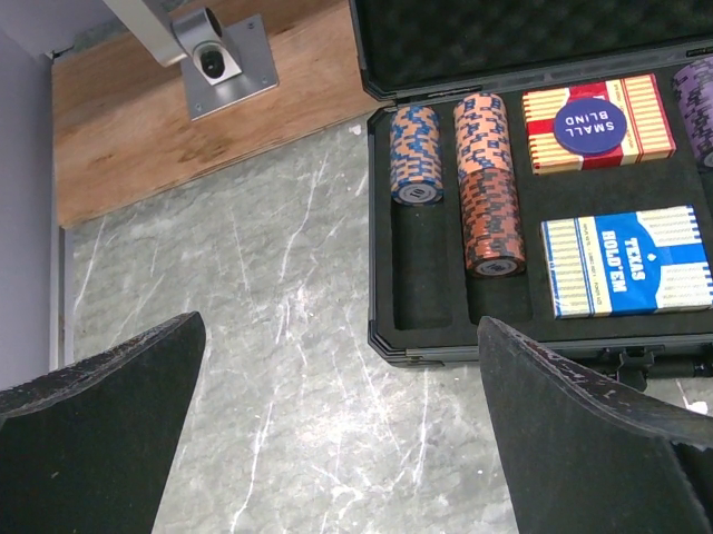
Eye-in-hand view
Prompt: How far from the camera would you say the surface at 381,277 is, in centimetres? Tell me briefly.
Response: About 34.6 cm from the camera.

Prompt: What is the direct line distance between the surface at 232,97 and the surface at 381,277, in centimetres? Tell me briefly.
Response: About 27.4 cm apart.

Prompt: Give me the range from the camera to the surface at 192,253. (Unit: centimetres) Tell me briefly.
Response: 46.8 cm or so.

Prompt: Seen from the camera, which is farther off, the surface at 607,464 or the surface at 114,69? Tell me briefly.
Response: Probably the surface at 114,69.

Prompt: What depth would a depth sensor at the camera report for the surface at 302,424, in centimetres? Tell me briefly.
Response: That's 39.3 cm.

